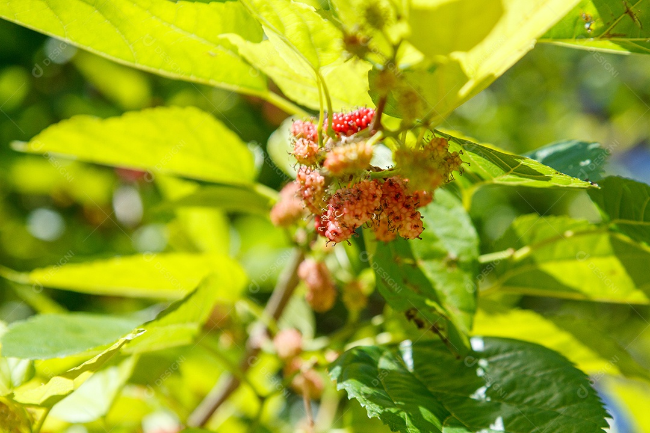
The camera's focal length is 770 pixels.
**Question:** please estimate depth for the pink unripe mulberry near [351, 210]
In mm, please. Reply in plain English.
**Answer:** Estimated at 203 mm.

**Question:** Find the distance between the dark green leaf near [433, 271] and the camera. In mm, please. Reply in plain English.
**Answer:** Looks like 245 mm.

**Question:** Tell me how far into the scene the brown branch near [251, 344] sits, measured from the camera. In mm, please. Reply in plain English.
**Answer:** It's about 307 mm away.

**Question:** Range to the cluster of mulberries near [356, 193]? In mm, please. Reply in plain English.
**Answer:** That's 206 mm.

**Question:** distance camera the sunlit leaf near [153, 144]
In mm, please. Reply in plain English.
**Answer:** 284 mm from the camera.

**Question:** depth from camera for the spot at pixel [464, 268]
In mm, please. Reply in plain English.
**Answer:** About 244 mm from the camera.

